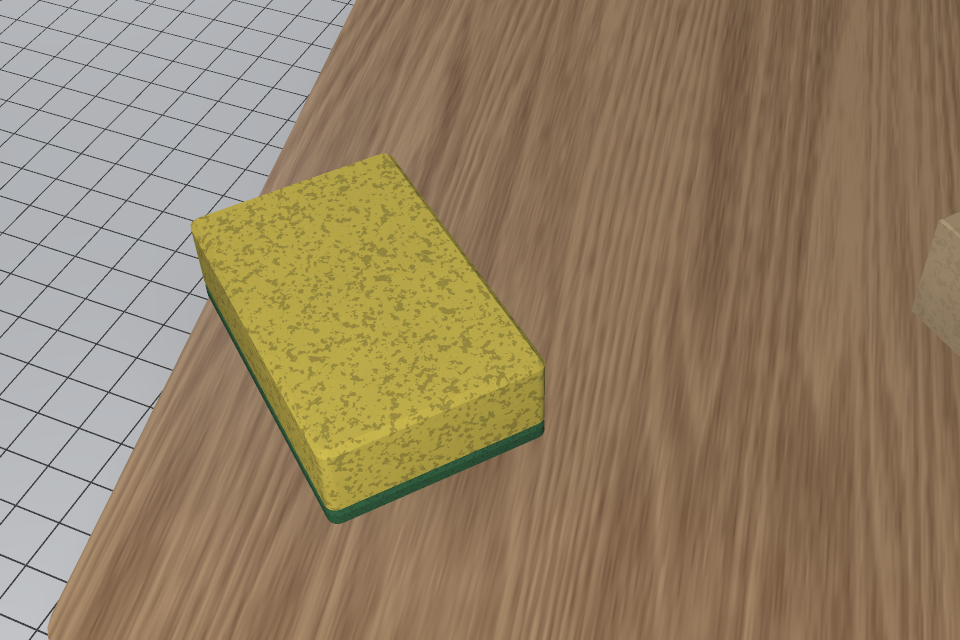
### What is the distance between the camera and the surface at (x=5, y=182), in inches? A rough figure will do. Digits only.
20

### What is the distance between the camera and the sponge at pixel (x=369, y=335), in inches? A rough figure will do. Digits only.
16

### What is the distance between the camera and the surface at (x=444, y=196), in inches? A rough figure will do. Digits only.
20

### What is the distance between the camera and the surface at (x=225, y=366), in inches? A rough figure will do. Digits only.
17

